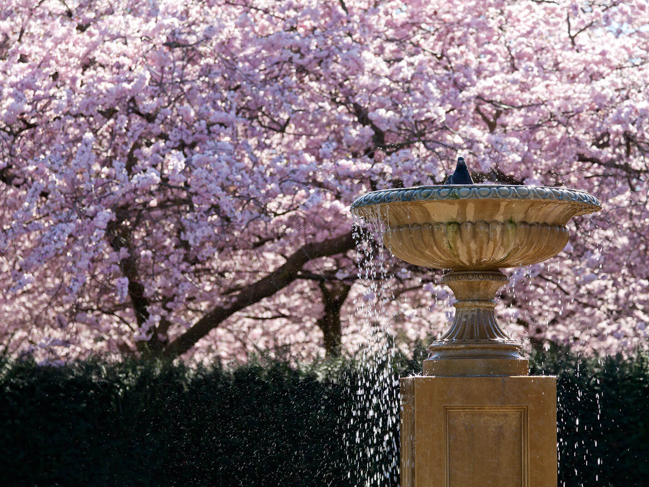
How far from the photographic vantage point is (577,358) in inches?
540

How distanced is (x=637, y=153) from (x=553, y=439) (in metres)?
12.8

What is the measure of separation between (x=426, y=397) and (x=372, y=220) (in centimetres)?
129

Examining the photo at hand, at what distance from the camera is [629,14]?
23677 mm

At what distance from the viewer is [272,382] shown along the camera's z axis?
1383 centimetres

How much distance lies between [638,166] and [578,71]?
1.64 m

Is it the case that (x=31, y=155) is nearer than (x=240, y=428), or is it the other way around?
(x=240, y=428)

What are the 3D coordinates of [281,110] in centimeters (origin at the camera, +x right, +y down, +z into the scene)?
(-49, -153, 2034)

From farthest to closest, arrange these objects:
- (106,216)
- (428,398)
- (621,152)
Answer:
1. (621,152)
2. (106,216)
3. (428,398)

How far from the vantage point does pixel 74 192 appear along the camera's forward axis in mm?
18091

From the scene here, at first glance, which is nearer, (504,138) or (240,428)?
(240,428)

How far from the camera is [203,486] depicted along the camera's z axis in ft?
45.2

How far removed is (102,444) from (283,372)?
1.54 metres

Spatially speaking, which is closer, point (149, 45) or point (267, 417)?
point (267, 417)

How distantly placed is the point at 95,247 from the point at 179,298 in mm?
1756

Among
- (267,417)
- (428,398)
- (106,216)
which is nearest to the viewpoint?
(428,398)

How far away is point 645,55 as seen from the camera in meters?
22.7

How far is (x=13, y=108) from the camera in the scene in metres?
18.0

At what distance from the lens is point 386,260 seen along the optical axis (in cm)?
2006

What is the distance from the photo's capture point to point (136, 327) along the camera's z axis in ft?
69.7

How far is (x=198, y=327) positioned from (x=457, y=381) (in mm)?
11180

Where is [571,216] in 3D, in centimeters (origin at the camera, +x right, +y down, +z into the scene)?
(139, -15, 995)

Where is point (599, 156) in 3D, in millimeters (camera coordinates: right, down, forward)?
(3199, -1013, 20613)
